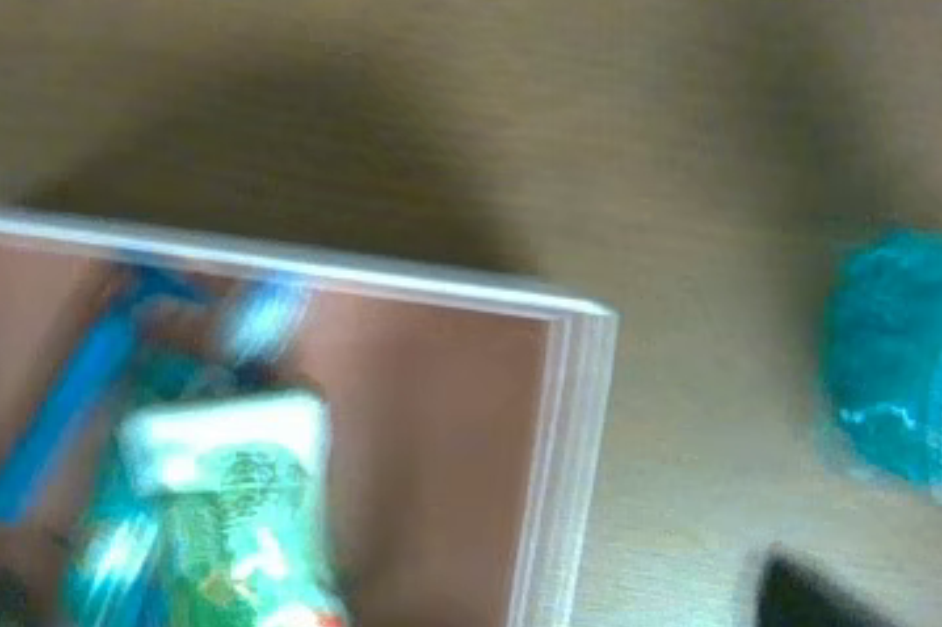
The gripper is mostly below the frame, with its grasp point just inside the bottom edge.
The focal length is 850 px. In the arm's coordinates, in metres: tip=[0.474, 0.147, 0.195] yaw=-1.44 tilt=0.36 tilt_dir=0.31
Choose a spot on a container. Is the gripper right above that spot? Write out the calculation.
Container: at (452, 358)
Going straight down, the gripper lands at: (397, 360)
Error right in the image: about 0.019 m
Error up in the image: about 0.000 m
Image right, in the arm's axes = (cos(yaw), sin(yaw)) = (cos(-1.44), sin(-1.44)) = (0.130, -0.991)
Image up, in the arm's axes = (-sin(yaw), cos(yaw)) = (0.991, 0.130)
Move = error right * image right + error up * image up = 0.019 * (0.130, -0.991) + 0.000 * (0.991, 0.130) = (0.002, -0.019) m
Target = tip + move = (0.474, 0.147) + (0.002, -0.019) = (0.476, 0.128) m
Length of the move = sqrt(0.002^2 + (-0.019)^2) = 0.019 m
Lined up (within 0.02 m)? 0.019 < 0.02, so yes
